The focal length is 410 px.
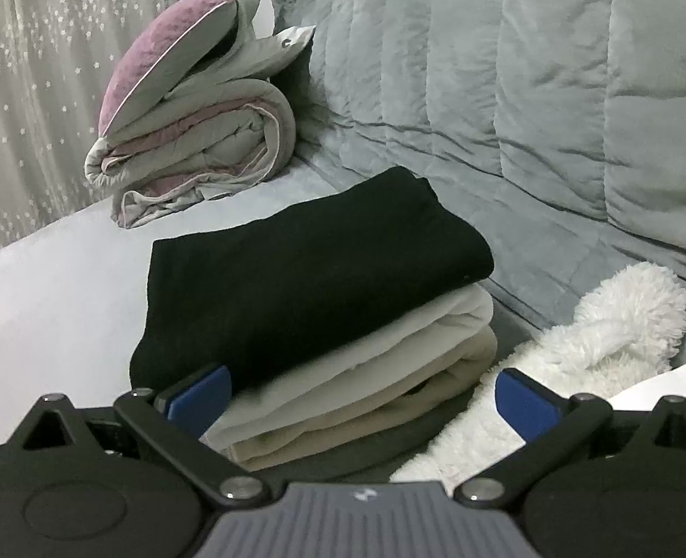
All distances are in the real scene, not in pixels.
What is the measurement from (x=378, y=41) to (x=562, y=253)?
475 millimetres

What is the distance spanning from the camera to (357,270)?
0.657 ft

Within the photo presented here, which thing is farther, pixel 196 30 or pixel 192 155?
pixel 192 155

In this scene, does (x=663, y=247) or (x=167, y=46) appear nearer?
(x=663, y=247)

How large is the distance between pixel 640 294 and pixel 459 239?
14.2 cm

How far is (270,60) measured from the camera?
87.0 centimetres

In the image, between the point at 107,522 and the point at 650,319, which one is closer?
the point at 107,522

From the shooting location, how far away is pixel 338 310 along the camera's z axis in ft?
0.635

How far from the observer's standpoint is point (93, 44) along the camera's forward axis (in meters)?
1.718

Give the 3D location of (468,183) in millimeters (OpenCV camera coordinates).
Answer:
(145, -110, 451)

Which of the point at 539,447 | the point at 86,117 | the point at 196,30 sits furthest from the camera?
the point at 86,117

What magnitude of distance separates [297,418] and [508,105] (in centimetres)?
33.2

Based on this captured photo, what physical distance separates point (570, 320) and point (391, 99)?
1.444ft

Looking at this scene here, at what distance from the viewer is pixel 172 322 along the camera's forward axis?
0.747 ft

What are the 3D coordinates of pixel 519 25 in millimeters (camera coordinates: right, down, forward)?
(164, -240, 308)

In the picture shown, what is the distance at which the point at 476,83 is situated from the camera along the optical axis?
391 millimetres

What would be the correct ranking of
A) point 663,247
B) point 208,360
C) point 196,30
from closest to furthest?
1. point 208,360
2. point 663,247
3. point 196,30

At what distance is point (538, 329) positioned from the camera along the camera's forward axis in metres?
0.300

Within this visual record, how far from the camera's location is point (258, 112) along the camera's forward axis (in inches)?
34.34

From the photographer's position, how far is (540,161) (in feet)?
1.097

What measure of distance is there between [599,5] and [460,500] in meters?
0.348

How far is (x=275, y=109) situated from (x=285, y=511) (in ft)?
3.091

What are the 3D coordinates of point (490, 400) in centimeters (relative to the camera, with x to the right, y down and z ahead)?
(8.0, 6.6, 20.6)
